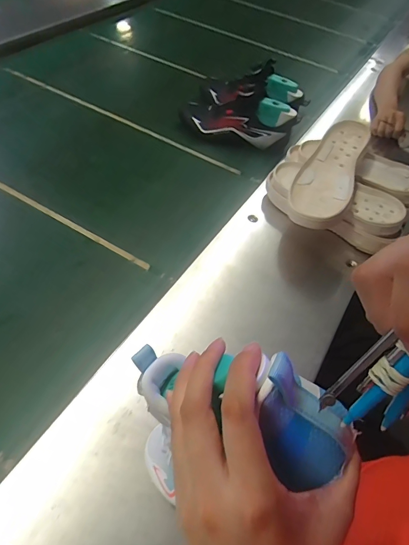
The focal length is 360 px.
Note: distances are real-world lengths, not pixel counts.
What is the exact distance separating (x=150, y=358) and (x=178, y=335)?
229 mm

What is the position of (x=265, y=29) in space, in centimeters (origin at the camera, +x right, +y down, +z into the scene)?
(21.6, -84.7, 129.3)

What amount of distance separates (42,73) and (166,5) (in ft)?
1.440

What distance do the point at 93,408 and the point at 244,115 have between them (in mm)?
635

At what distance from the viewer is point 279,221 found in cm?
66.2

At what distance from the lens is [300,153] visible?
0.674 meters

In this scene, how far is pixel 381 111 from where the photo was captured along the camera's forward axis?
914 millimetres

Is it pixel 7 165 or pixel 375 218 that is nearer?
pixel 375 218

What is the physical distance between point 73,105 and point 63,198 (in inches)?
12.44

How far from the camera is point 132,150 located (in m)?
0.761

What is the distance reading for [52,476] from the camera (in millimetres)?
361

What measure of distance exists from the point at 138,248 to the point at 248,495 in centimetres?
49.5

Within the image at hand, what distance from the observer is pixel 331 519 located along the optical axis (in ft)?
0.580

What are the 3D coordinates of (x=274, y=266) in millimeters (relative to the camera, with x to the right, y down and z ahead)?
(113, -8, 569)

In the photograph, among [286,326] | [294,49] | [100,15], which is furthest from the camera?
[294,49]

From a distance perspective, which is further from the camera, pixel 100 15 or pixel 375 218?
pixel 100 15

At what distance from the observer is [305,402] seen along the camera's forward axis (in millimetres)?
191

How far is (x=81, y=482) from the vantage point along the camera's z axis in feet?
1.161

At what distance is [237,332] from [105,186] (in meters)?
0.389

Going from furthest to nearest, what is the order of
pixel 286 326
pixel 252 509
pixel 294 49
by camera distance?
pixel 294 49, pixel 286 326, pixel 252 509

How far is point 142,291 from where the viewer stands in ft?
1.776

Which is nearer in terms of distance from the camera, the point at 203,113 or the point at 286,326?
the point at 286,326

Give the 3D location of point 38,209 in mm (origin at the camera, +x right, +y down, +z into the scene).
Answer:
(-288, -108, 633)
